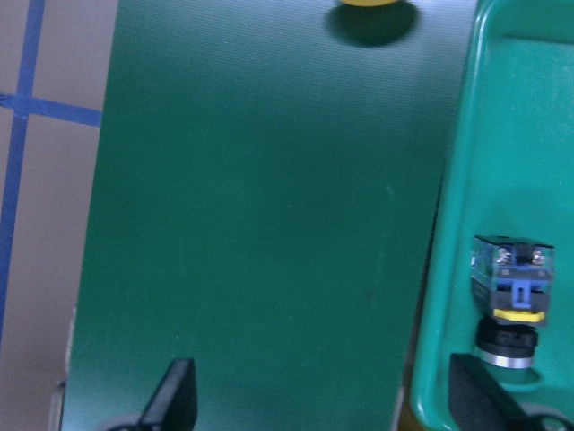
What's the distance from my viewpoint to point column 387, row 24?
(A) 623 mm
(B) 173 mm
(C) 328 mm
B
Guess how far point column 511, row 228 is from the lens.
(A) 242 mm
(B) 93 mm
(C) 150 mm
A
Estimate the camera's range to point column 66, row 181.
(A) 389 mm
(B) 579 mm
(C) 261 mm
C
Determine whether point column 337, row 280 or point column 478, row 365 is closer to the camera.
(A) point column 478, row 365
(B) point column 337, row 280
A
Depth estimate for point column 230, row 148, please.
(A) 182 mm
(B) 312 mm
A
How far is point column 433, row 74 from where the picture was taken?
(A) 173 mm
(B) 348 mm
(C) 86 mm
A
